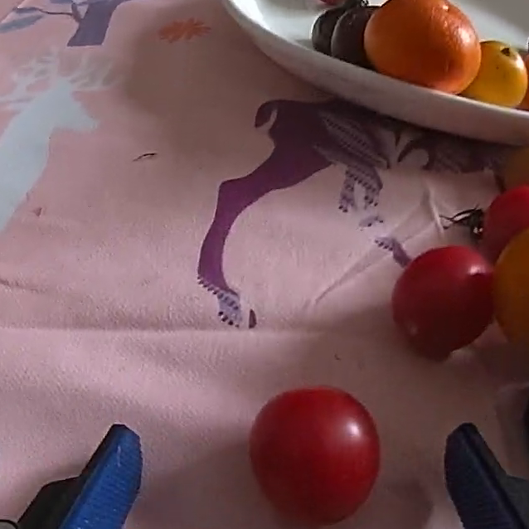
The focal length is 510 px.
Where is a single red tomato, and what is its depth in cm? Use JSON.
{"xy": [313, 453], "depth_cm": 10.1}
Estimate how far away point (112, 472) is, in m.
0.098
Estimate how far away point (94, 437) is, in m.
0.123
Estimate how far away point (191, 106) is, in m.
0.220
